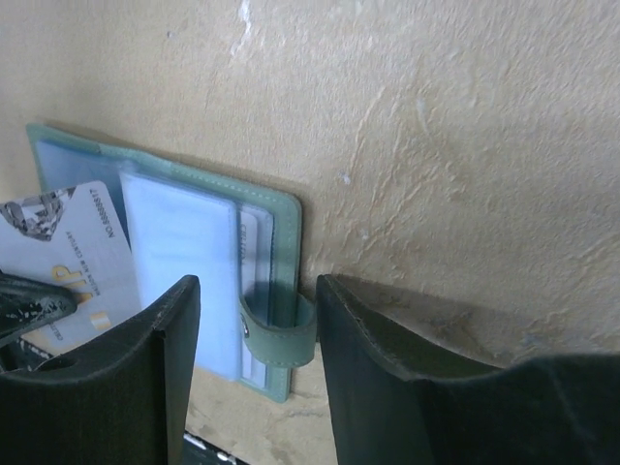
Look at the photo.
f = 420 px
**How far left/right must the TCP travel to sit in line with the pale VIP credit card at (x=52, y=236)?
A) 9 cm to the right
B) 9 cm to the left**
B) 9 cm to the left

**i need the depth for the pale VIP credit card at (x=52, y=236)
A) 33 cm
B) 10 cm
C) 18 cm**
C) 18 cm

